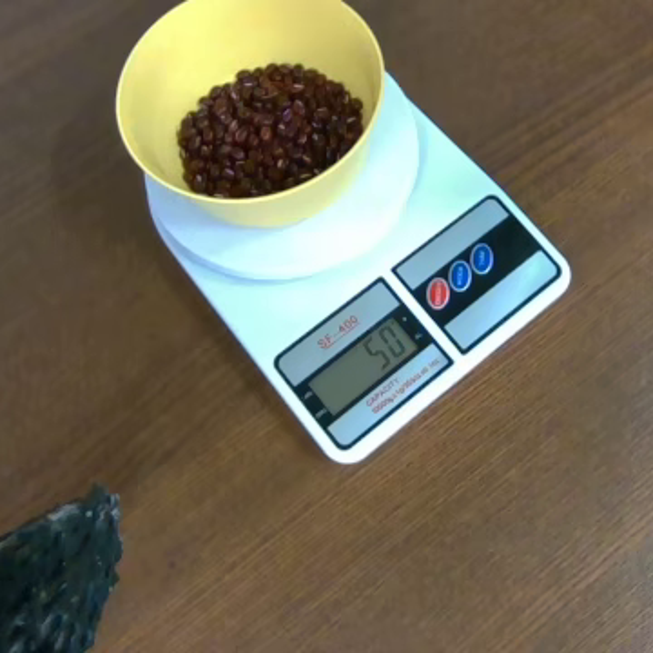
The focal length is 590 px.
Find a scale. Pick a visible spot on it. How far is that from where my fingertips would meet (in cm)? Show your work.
Where the fingertips would meet: pixel (394, 536), depth ≈ 9.5 cm
Scale: pixel (369, 298), depth ≈ 29.0 cm
Forward = object depth − fingertip depth = 29.0 − 9.5 = 19.5 cm
Right of the fingertips ≈ -1.4 cm
Down from the fingertips ≈ -4.8 cm
Total distance = √(forward² + right² + down²) = √(19.5² + (-1.4)² + (-4.8)²) = 20.1 cm
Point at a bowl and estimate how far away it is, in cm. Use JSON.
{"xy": [220, 37], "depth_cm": 29.1}
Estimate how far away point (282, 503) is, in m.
0.282
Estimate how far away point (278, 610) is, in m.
0.267
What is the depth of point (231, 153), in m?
0.287
